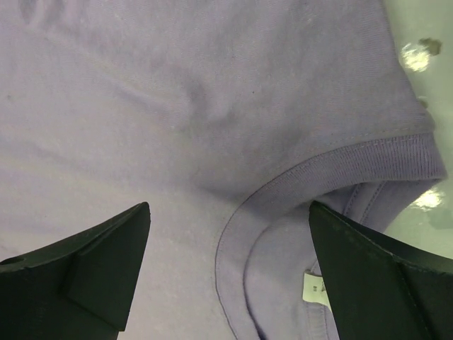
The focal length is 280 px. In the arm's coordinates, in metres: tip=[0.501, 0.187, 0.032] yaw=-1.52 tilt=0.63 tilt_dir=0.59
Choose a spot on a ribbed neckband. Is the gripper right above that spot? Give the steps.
Ribbed neckband: pixel (283, 191)
Spot straight below the gripper: (239, 196)
Offset right in the picture ≈ 0.025 m
Offset up in the picture ≈ 0.008 m
Picture right, in the arm's axes = (cos(yaw), sin(yaw)) = (cos(-1.52), sin(-1.52)) = (0.051, -0.999)
Picture up, in the arm's axes = (-sin(yaw), cos(yaw)) = (0.999, 0.051)
Move = offset right × picture right + offset up × picture up = 0.025 × (0.051, -0.999) + 0.008 × (0.999, 0.051) = (0.009, -0.025) m
Goal = tip + move = (0.501, 0.187) + (0.009, -0.025) = (0.510, 0.162) m
Distance to move = √(0.009² + (-0.025)²) = 0.027 m
Lined up (within 0.02 m)? 0.027 ≥ 0.02, so no
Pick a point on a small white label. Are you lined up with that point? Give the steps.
Small white label: pixel (314, 287)
Spot straight below the gripper: (239, 196)
Offset right in the picture ≈ 0.048 m
Offset up in the picture ≈ -0.055 m
Picture right, in the arm's axes = (cos(yaw), sin(yaw)) = (cos(-1.52), sin(-1.52)) = (0.051, -0.999)
Picture up, in the arm's axes = (-sin(yaw), cos(yaw)) = (0.999, 0.051)
Move = offset right × picture right + offset up × picture up = 0.048 × (0.051, -0.999) + (-0.055) × (0.999, 0.051) = (-0.052, -0.051) m
Goal = tip + move = (0.501, 0.187) + (-0.052, -0.051) = (0.449, 0.136) m
Distance to move = √((-0.052)² + (-0.051)²) = 0.073 m
Lined up (within 0.02 m)? 0.073 ≥ 0.02, so no
